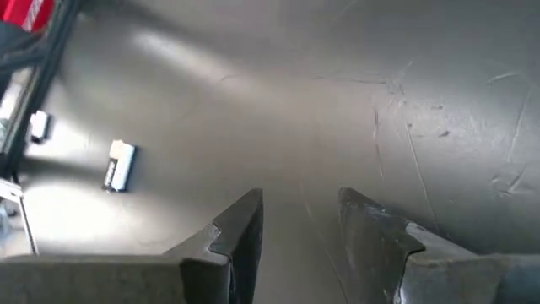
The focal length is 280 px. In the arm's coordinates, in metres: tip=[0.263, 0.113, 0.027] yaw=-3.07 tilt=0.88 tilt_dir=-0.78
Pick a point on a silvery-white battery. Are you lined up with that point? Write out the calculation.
Silvery-white battery: at (122, 150)
Where the gripper would land if lowered vertically: (334, 205)
Offset right in the picture ≈ -0.202 m
Offset up in the picture ≈ 0.059 m
Picture right, in the arm's axes = (cos(yaw), sin(yaw)) = (cos(-3.07), sin(-3.07)) = (-0.997, -0.072)
Picture up, in the arm's axes = (-sin(yaw), cos(yaw)) = (0.072, -0.997)
Move = offset right × picture right + offset up × picture up = -0.202 × (-0.997, -0.072) + 0.059 × (0.072, -0.997) = (0.206, -0.044) m
Target = tip + move = (0.263, 0.113) + (0.206, -0.044) = (0.469, 0.069) m
Distance to move = √(0.206² + (-0.044)²) = 0.211 m
Lined up (within 0.02 m)? 0.211 ≥ 0.02, so no
